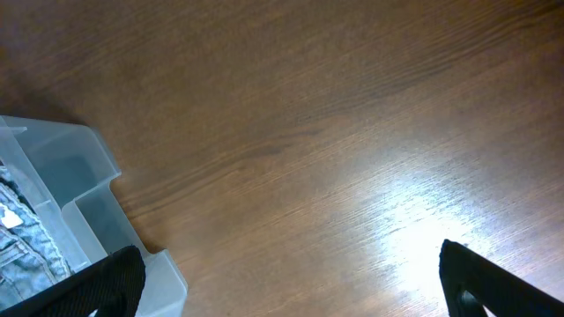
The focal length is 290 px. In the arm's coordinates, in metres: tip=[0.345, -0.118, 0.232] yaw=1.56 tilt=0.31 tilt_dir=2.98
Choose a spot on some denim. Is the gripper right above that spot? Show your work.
Denim: at (33, 267)
Where the gripper would land: (270, 163)
Error right in the image ≈ -0.199 m
Error up in the image ≈ -0.075 m
Image right, in the arm's axes = (cos(yaw), sin(yaw)) = (cos(1.56), sin(1.56)) = (0.011, 1.000)
Image up, in the arm's axes = (-sin(yaw), cos(yaw)) = (-1.000, 0.011)
Move = error right × image right + error up × image up = -0.199 × (0.011, 1.000) + (-0.075) × (-1.000, 0.011) = (0.073, -0.200) m
Target = tip + move = (0.345, -0.118) + (0.073, -0.200) = (0.418, -0.318) m
Distance to move = √(0.073² + (-0.200)²) = 0.213 m
Lined up (within 0.02 m)? 0.213 ≥ 0.02, so no
